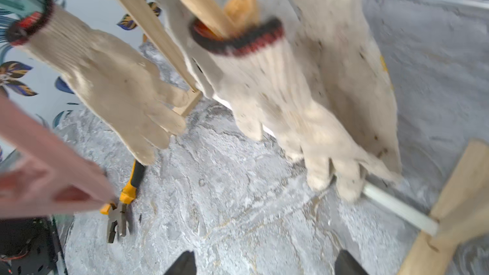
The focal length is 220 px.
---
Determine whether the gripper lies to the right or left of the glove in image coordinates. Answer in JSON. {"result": "right"}
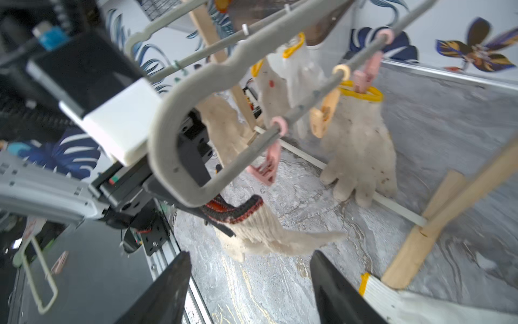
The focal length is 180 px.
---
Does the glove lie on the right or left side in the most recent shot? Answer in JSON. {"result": "right"}
